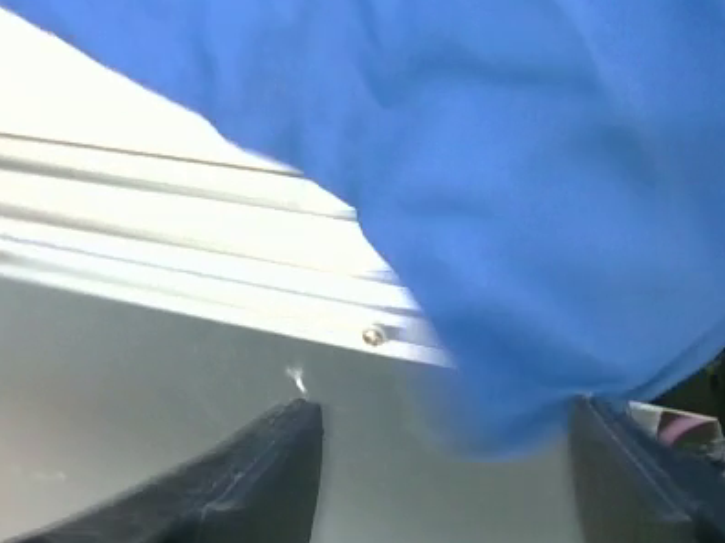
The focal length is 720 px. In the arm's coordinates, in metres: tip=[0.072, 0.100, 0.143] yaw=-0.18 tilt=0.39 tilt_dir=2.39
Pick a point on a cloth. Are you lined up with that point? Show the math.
Cloth: pixel (590, 97)
Spot straight below the gripper: (554, 166)
Offset right in the image ≈ 0.008 m
Offset up in the image ≈ 0.023 m
Image right, in the arm's axes = (cos(yaw), sin(yaw)) = (cos(-0.18), sin(-0.18)) = (0.984, -0.179)
Image up, in the arm's axes = (-sin(yaw), cos(yaw)) = (0.179, 0.984)
Move = offset right × image right + offset up × image up = 0.008 × (0.984, -0.179) + 0.023 × (0.179, 0.984) = (0.012, 0.021) m
Target = tip + move = (0.072, 0.100) + (0.012, 0.021) = (0.084, 0.121) m
Distance to move = √(0.012² + 0.021²) = 0.024 m
Lined up (within 0.02 m)? 0.024 ≥ 0.02, so no
